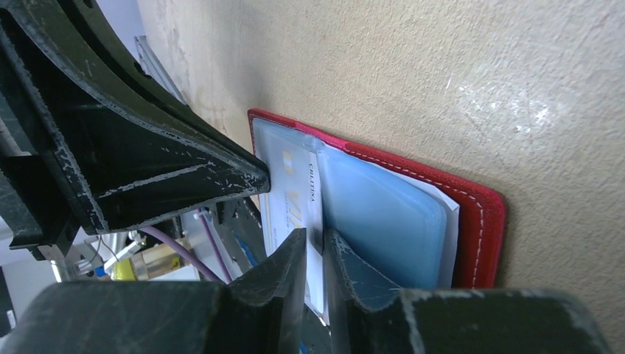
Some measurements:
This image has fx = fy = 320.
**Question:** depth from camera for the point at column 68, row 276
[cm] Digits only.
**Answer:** 104.4

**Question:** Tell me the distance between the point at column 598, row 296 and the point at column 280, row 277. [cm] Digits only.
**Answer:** 7.0

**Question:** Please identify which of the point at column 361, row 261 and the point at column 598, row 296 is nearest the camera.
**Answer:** point at column 598, row 296

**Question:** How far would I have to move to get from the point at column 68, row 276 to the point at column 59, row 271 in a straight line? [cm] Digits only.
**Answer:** 3.9

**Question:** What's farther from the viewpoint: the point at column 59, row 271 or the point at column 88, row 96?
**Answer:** point at column 59, row 271

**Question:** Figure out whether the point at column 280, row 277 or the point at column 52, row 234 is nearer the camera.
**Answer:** point at column 280, row 277

